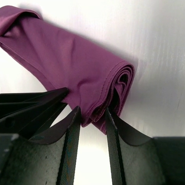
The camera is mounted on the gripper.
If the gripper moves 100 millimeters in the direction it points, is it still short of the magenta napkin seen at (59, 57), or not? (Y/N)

N

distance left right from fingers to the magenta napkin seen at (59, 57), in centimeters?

4.1 to the left

